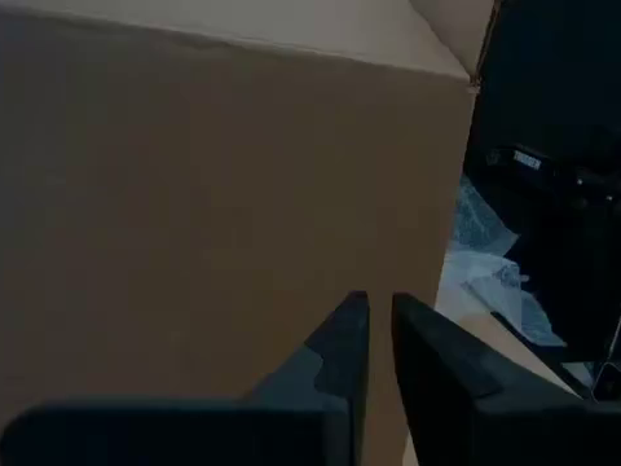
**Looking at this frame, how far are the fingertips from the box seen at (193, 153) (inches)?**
3.9in

